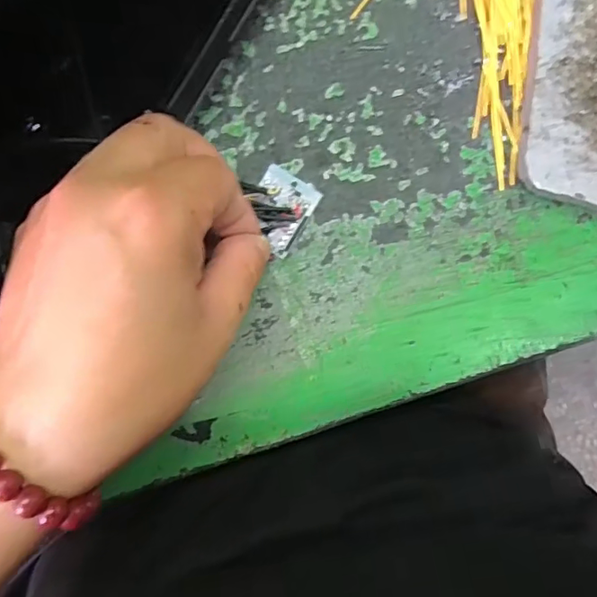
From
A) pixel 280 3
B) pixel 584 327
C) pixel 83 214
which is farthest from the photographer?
pixel 584 327

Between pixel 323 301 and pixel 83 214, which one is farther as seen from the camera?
pixel 323 301

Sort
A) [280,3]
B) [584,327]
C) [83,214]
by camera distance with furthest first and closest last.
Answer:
[584,327] → [280,3] → [83,214]

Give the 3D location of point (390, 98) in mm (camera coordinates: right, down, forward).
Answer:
(38, -83, 221)

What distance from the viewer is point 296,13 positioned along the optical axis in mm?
214

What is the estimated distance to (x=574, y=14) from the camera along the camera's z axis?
209 mm

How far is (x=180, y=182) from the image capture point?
157 millimetres

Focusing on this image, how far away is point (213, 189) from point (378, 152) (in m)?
0.087

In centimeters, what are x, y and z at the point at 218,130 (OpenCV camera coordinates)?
(-3.3, -6.9, 21.8)

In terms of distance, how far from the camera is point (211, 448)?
0.234m

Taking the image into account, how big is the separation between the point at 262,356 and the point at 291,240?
0.169 ft

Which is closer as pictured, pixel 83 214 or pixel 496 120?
pixel 83 214

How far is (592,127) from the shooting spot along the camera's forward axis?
0.215 m

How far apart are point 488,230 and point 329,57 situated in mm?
99

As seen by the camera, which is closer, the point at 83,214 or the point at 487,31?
the point at 83,214

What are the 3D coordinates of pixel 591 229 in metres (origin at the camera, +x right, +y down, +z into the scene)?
(0.127, -0.030, 0.229)

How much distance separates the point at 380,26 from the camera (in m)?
0.217

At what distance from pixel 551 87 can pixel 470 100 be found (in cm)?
3.1

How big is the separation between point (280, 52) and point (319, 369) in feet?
0.436

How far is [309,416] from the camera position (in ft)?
0.769

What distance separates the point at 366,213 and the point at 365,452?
4.78 inches

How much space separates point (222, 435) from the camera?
233 millimetres

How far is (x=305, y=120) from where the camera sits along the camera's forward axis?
0.220m
